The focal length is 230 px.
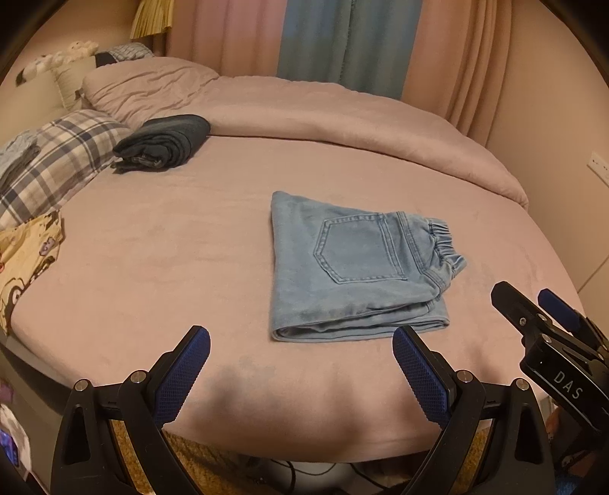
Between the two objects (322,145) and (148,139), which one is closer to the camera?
(148,139)

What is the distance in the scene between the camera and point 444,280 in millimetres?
224

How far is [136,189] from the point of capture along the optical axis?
1.233ft

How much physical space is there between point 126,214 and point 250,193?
0.764 feet

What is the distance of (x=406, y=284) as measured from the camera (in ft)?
0.765

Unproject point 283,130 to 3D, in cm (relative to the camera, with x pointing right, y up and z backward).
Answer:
(-5.3, 35.2, -56.9)

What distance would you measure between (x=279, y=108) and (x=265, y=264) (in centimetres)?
52.5

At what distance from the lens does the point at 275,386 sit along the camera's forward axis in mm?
186

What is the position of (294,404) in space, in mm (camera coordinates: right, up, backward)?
(-8, -126, -177)

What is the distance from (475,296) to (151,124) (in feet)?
2.645

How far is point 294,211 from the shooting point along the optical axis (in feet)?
0.971

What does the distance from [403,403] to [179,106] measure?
3.222 ft

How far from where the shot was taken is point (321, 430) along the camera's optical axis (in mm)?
162

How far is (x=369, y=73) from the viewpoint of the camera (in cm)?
94.5

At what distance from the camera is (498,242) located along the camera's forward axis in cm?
38.6

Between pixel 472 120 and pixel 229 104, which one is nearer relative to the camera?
pixel 229 104

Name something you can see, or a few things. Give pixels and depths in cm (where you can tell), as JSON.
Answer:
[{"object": "rolled-back pink duvet", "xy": [343, 114], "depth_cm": 58.1}, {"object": "light blue denim pants", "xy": [354, 267], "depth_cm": 26.1}, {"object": "cartoon-print cloth", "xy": [27, 263]}, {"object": "plaid pillow", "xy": [57, 160]}, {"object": "dark folded garment", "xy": [164, 143], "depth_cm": 39.7}]
